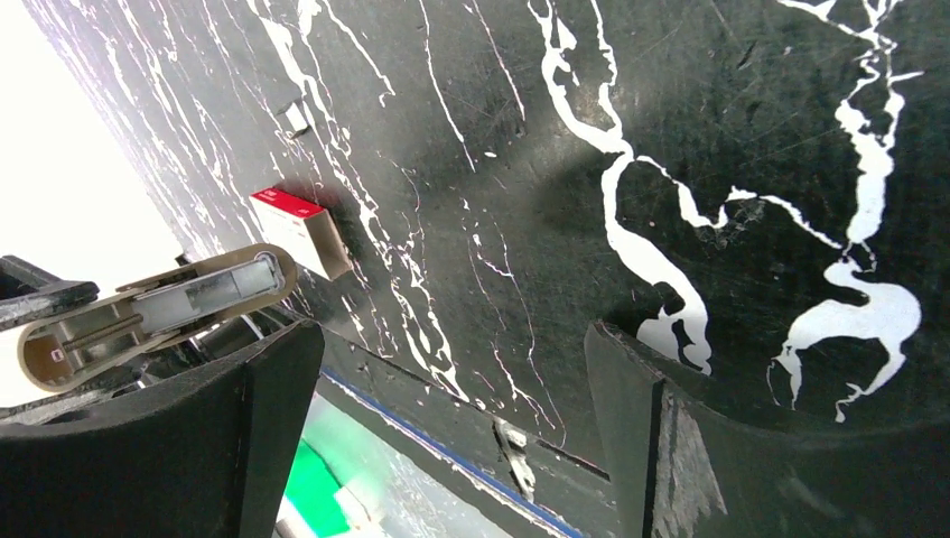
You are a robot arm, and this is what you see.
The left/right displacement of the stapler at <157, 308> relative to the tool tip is 11 cm to the left.
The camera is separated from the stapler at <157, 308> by 18 cm.
